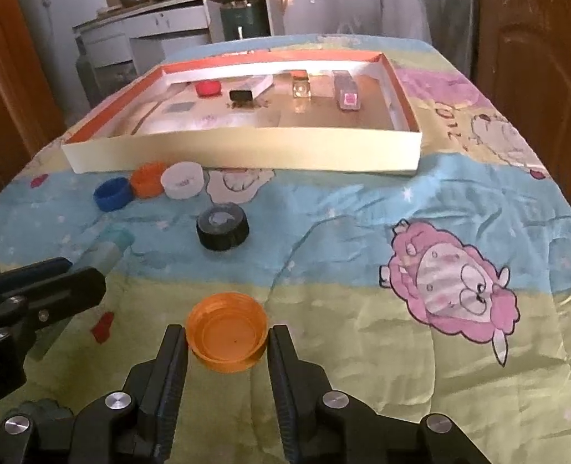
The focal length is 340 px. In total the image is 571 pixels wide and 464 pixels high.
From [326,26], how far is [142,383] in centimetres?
221.4

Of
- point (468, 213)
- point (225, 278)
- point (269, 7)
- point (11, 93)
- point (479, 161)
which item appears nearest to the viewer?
point (225, 278)

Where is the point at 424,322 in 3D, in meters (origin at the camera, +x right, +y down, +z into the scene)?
(0.066, 0.041, 0.147)

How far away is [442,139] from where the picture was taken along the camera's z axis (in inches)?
10.40

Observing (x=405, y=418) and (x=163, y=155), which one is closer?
(x=405, y=418)

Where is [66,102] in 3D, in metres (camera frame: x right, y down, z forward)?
(-1.838, -1.163, 2.361)

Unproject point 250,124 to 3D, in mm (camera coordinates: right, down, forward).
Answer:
(-29, -97, 296)

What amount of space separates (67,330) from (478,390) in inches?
8.04

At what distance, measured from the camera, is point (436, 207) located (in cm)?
20.4

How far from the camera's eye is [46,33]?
193.5 centimetres

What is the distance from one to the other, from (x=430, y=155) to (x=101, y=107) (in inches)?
16.57

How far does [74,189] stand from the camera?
0.254m

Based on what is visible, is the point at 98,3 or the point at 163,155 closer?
the point at 163,155

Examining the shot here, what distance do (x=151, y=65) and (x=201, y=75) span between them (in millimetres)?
1765

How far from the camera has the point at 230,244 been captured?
0.617 feet

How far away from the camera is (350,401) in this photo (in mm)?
78

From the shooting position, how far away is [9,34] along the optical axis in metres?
0.250

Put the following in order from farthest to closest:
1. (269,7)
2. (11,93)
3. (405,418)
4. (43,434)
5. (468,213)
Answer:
(269,7)
(11,93)
(468,213)
(405,418)
(43,434)

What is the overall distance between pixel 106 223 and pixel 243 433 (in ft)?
0.570

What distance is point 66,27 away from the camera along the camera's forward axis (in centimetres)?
192.9

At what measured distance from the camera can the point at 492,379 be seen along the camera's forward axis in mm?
121

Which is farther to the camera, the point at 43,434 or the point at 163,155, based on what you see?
the point at 163,155

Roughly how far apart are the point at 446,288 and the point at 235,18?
1861mm
